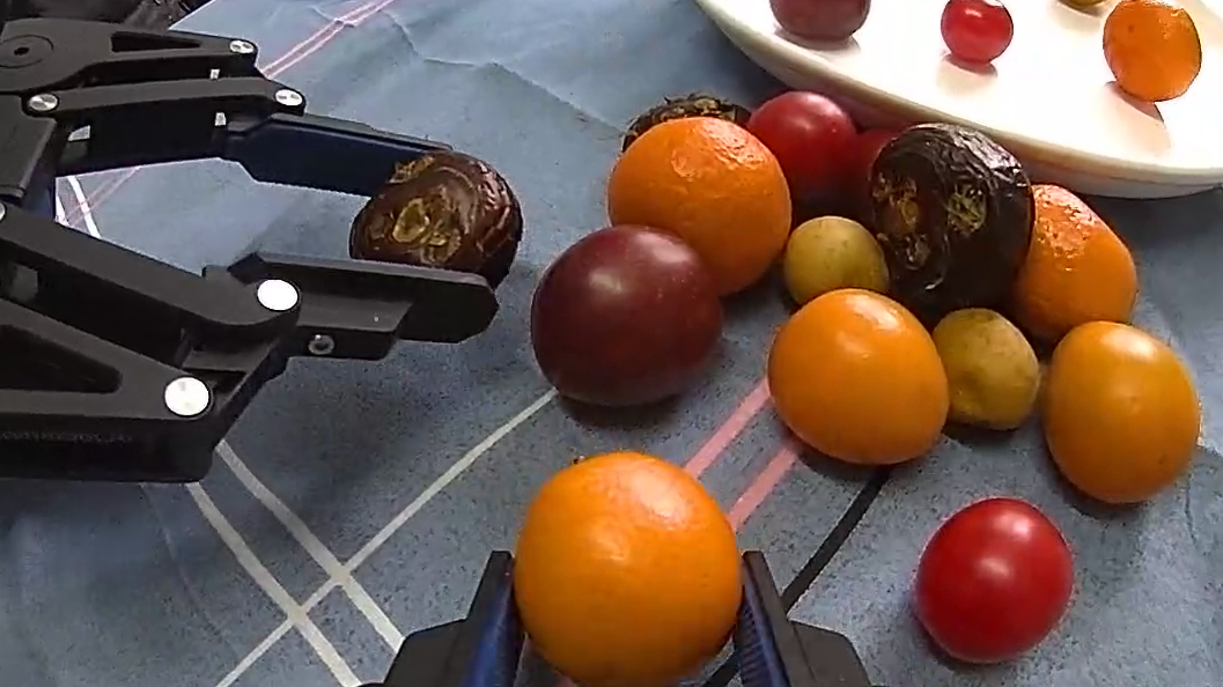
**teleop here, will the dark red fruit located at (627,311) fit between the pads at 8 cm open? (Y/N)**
Y.

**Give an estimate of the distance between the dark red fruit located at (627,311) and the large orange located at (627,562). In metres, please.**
0.057 m.

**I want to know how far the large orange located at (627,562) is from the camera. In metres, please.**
0.101 m.

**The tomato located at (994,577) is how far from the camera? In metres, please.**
0.108 m.

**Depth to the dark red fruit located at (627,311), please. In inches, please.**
5.6 in.

